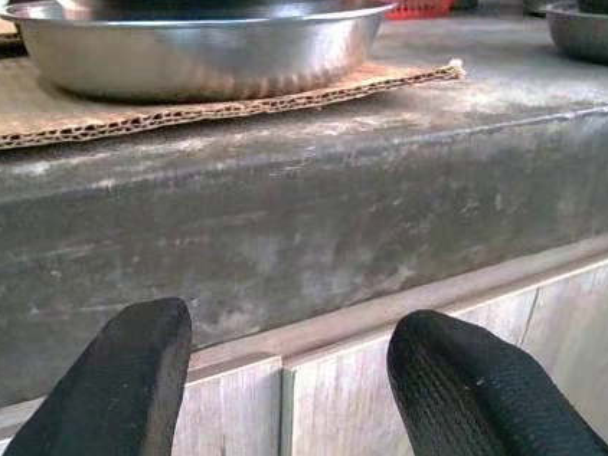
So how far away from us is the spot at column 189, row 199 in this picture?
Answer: 19.3 centimetres
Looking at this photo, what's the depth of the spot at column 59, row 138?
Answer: 19.1 centimetres
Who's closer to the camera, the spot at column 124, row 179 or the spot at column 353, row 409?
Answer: the spot at column 124, row 179
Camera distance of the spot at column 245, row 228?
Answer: 20.8 centimetres
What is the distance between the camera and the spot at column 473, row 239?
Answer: 27.5 centimetres
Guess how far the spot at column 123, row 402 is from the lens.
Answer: 6.6 centimetres
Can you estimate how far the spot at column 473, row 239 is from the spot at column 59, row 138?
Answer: 18.2 centimetres
